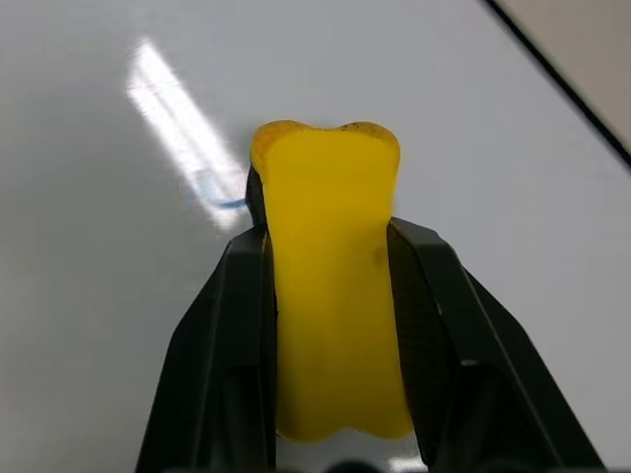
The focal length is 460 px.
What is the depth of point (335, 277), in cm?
9.0
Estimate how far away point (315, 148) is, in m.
0.097
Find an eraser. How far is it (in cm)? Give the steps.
Location: (327, 269)
Edges: (325, 128), (339, 430)
Size in pixels = √((339 - 325)² + (430 - 128)²) = 302 px
Physical size ≈ 5.9 cm
Depth = focal length · physical size / size in pixels = 460 · 5.9 / 302 = 9.0 cm
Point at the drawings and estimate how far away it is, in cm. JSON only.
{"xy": [223, 202], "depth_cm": 11.8}
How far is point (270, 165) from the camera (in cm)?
9.5
